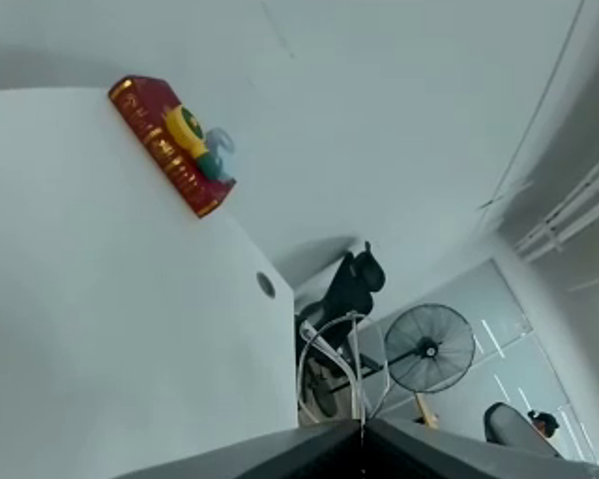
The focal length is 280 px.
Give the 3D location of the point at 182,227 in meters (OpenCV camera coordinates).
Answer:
(-0.198, -0.023, 0.482)

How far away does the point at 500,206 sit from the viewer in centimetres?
237.2

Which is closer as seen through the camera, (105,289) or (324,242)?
(105,289)

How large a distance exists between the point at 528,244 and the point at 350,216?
8.825 feet

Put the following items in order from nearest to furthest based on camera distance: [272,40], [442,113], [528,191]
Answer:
[272,40] < [442,113] < [528,191]

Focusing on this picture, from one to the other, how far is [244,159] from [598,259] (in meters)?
4.101

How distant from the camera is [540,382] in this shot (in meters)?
2.317

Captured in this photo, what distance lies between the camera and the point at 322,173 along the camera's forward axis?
3.649ft

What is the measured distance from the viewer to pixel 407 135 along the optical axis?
42.39 inches

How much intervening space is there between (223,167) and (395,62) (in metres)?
0.604

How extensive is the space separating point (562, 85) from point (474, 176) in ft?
2.502

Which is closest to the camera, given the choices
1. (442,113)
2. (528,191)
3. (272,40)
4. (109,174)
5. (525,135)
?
(109,174)

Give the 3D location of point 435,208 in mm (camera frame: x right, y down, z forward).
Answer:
(921, -232, 1798)

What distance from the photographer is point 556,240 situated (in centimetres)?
209.4

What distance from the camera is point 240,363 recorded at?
1.348ft

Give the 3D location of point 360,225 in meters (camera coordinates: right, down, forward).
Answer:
(0.345, -0.085, 1.600)

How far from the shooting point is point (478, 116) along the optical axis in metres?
1.091

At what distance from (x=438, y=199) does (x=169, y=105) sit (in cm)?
164.4

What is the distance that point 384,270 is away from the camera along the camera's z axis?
8.468 ft

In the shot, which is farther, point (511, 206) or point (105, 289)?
point (511, 206)

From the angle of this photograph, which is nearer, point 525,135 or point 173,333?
point 173,333

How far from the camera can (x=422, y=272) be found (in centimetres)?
334.6

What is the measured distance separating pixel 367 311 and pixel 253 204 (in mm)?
844
